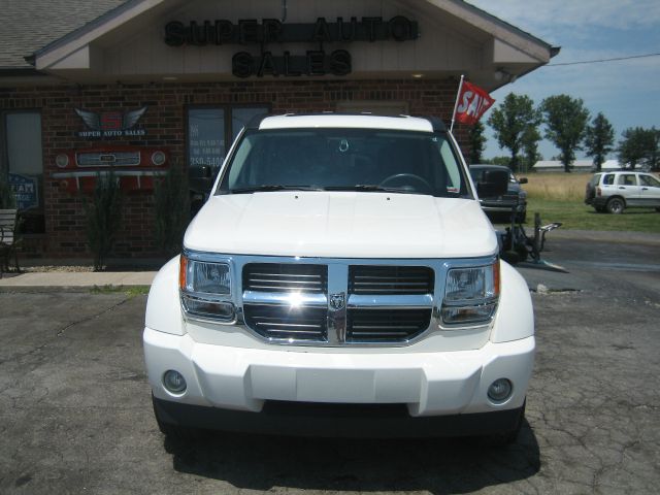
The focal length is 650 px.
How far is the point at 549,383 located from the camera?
4770mm

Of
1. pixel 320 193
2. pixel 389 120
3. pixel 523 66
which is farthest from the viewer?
pixel 523 66

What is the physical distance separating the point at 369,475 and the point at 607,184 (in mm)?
26317

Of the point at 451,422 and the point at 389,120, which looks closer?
the point at 451,422

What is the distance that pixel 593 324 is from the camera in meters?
6.62

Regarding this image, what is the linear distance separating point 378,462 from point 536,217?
26.8 feet

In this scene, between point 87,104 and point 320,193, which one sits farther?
point 87,104

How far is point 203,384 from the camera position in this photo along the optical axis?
2.97m

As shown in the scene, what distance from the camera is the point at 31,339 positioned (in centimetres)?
596

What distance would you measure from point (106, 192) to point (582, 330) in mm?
7055

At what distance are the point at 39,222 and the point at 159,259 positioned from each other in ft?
7.41

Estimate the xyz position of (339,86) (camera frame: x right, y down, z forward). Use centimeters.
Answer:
(16, -256, 1027)

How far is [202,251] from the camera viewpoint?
3.15 meters

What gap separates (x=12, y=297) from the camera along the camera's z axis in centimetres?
812

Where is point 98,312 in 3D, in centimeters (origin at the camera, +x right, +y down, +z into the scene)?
(-255, 72, 712)

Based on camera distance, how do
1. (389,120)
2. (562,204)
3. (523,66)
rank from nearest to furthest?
(389,120)
(523,66)
(562,204)

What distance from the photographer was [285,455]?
11.6 feet

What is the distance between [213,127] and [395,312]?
323 inches

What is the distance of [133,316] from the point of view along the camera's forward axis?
22.7ft

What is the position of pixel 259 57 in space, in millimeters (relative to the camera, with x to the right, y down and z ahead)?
(-1059, -2853, 9688)

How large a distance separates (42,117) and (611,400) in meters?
9.71

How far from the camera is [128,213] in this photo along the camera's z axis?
10656 millimetres

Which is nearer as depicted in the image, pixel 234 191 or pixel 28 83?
pixel 234 191
